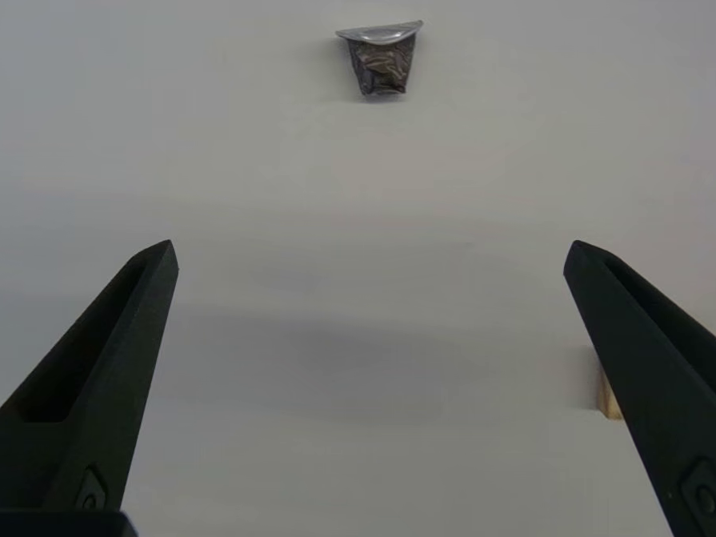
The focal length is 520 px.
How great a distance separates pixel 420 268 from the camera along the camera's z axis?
24.3 cm

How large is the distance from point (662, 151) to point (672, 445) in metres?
0.185

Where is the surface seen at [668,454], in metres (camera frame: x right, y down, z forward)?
(0.052, 0.031, 0.087)

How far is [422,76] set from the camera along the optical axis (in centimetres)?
23.2

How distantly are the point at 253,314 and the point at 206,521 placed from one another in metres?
0.117

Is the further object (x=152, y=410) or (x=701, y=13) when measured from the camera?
(x=152, y=410)

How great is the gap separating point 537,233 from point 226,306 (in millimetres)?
150

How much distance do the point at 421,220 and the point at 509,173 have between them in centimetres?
4.4

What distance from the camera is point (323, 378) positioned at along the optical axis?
0.253m

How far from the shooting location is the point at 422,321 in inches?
9.70

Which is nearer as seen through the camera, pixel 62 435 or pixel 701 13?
pixel 62 435

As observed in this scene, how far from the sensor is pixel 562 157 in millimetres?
233

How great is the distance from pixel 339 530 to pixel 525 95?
230 millimetres

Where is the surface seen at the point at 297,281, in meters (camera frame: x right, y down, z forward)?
(-0.029, 0.006, 0.247)

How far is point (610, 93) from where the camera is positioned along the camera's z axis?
22.8cm

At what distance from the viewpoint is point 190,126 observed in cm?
24.0

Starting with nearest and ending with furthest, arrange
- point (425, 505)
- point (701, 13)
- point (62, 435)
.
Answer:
1. point (62, 435)
2. point (701, 13)
3. point (425, 505)

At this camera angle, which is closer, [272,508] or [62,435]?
[62,435]

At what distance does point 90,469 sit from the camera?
0.238 feet

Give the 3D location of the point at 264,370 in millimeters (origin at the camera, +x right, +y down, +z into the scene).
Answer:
(-47, 51, 254)

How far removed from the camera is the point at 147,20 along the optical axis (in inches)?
9.24

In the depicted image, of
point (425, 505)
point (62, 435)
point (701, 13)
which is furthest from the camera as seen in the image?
point (425, 505)

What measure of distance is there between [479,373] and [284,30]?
0.182 metres
